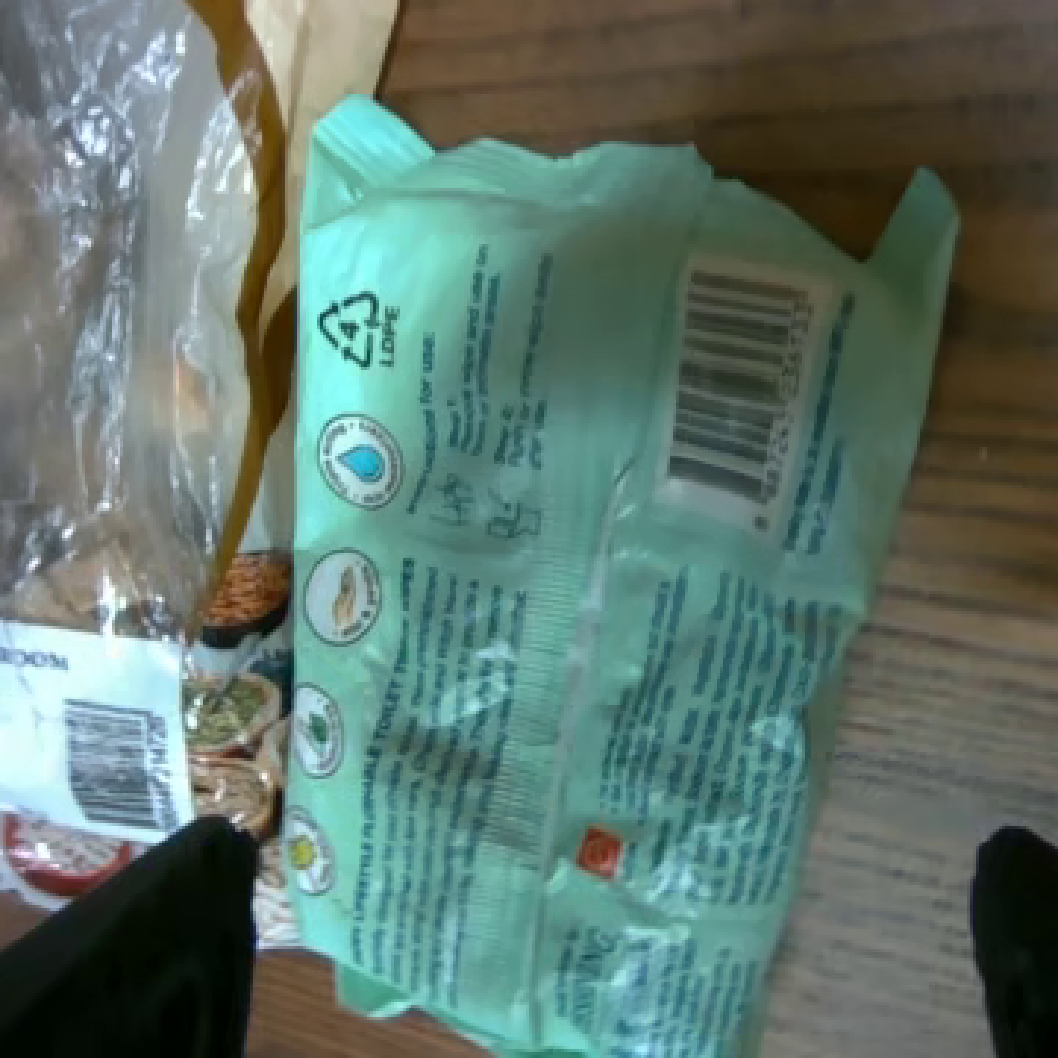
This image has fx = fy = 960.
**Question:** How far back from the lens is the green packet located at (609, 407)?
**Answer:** Relative to the camera, the green packet located at (609, 407) sits at a depth of 0.108 m.

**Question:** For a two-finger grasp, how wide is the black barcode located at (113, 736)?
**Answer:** Side to side, the width of the black barcode located at (113, 736) is about 0.015 m.

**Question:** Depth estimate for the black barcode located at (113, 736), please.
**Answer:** The black barcode located at (113, 736) lies at roughly 0.138 m from the camera.

